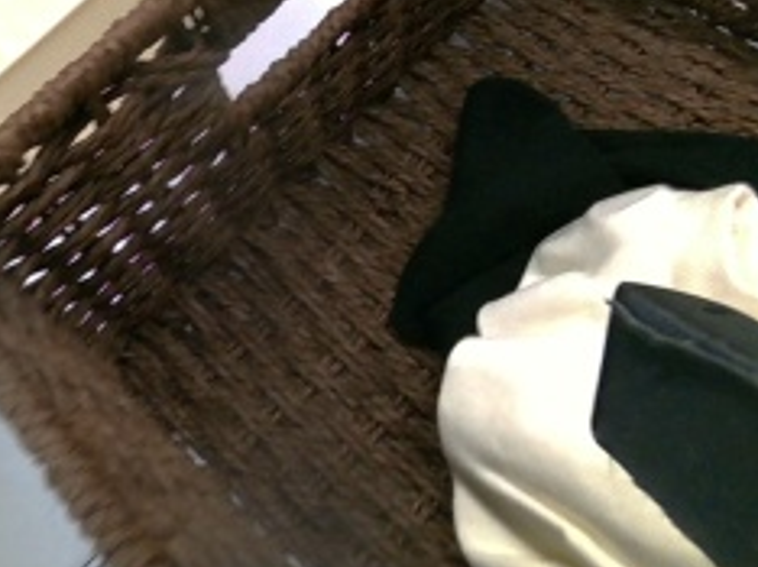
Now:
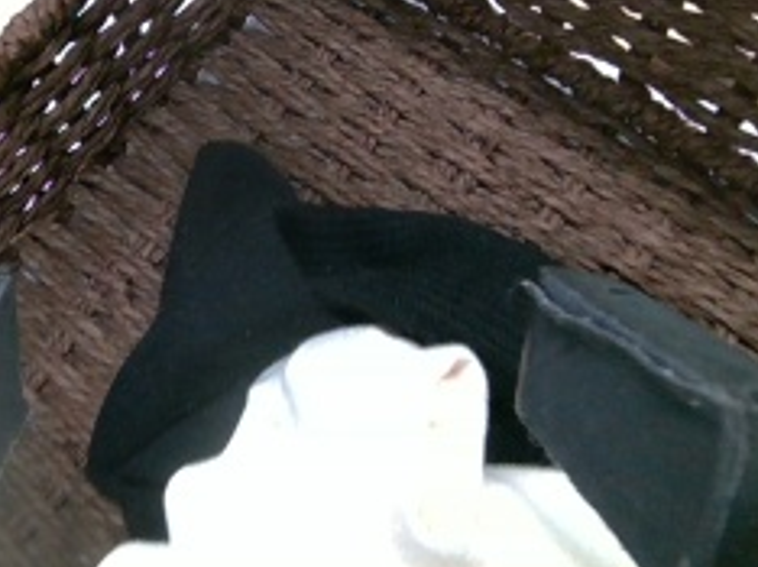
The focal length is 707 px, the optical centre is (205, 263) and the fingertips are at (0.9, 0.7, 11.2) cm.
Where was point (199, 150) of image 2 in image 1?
[466, 90]
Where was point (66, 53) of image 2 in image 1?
[395, 2]
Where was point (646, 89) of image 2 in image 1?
out of view
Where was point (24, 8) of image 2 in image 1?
out of view
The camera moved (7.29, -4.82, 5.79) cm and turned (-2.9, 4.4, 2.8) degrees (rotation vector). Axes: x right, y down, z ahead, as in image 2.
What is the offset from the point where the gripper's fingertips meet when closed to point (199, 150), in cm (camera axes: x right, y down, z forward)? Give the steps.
Same point in image 1: (466, 90)
Lens distortion: small
Without the rotation = (466, 90) rotated by (2.9, -4.4, -2.8) degrees = (400, 45)
Disparity in x = 400 - 199 = 201 px
Pixels from centre = 400 - 205 = 195 px
Depth = (focal length * move right - pixels from centre * move ahead) / disparity = (707 * 7.29 - 195 * 5.79) / 201 = (5154.03 - 1129.05) / 201 = 4024.98 / 201 = 20.0 cm
Right of the camera = (x - centre x) * depth / focal length = (199 - 205) * 20.0 / 707 = -0.2 cm
Down from the camera = (y - centre y) * depth / focal length = (150 - 263) * 20.0 / 707 = -3.2 cm
From the fingertips = (right, down, depth) - fingertips = (-0.2, -3.2, 20.0) - (0.9, 0.7, 11.2) = (-1.1, -3.9, 8.8) cm
Between the fingers? no
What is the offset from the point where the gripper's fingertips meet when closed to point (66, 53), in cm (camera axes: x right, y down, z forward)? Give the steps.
Same point in image 1: (395, 2)
Lens distortion: small
Without the rotation = (395, 2) rotated by (2.9, -4.4, -2.8) degrees = (327, -42)
Disparity in x = 327 - 66 = 261 px
Pixels from centre = 327 - 205 = 122 px
Depth = (focal length * move right - pixels from centre * move ahead) / disparity = (707 * 7.29 - 122 * 5.79) / 261 = (5154.03 - 706.38) / 261 = 4447.65 / 261 = 17.0 cm
Right of the camera = (x - centre x) * depth / focal length = (66 - 205) * 17.0 / 707 = -3.3 cm
Down from the camera = (y - centre y) * depth / focal length = (53 - 263) * 17.0 / 707 = -5.0 cm
From the fingertips = (right, down, depth) - fingertips = (-3.3, -5.0, 17.0) - (0.9, 0.7, 11.2) = (-4.2, -5.7, 5.8) cm
Between the fingers? no
